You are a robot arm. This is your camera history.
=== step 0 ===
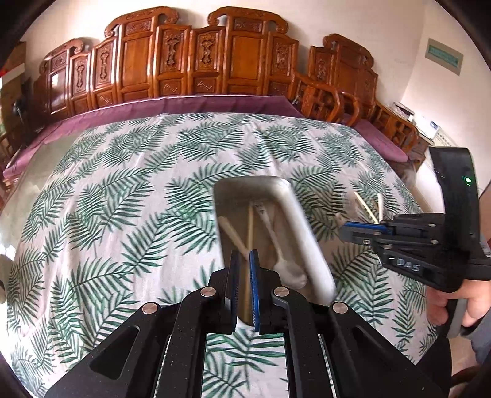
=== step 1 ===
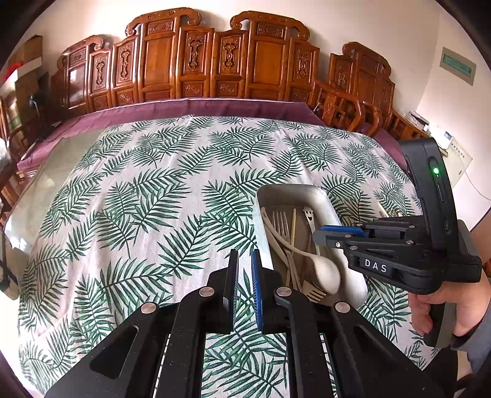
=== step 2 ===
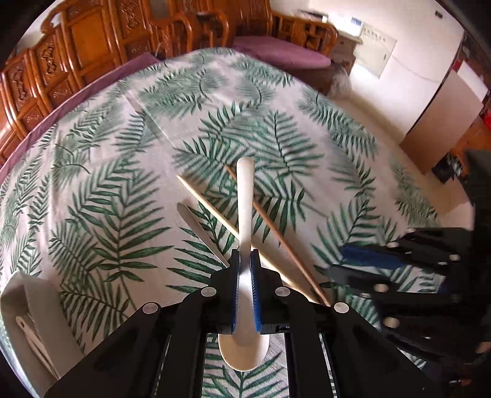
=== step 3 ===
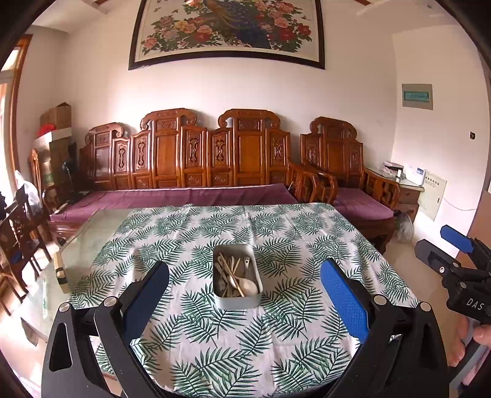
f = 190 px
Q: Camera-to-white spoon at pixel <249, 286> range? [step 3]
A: Approx. 46.3 cm
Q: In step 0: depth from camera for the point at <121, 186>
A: Approx. 31.2 cm
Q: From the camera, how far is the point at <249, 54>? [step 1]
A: Approx. 89.0 cm
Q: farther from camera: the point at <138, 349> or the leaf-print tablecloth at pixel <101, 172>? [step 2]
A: The leaf-print tablecloth at pixel <101, 172>
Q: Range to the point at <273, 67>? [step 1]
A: Approx. 95.7 cm
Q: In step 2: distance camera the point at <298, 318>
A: Approx. 6.2 cm
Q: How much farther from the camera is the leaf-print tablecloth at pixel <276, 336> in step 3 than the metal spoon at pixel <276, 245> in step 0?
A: 7.6 cm
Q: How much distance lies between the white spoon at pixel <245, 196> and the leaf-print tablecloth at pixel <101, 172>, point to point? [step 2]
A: Approx. 19.4 cm
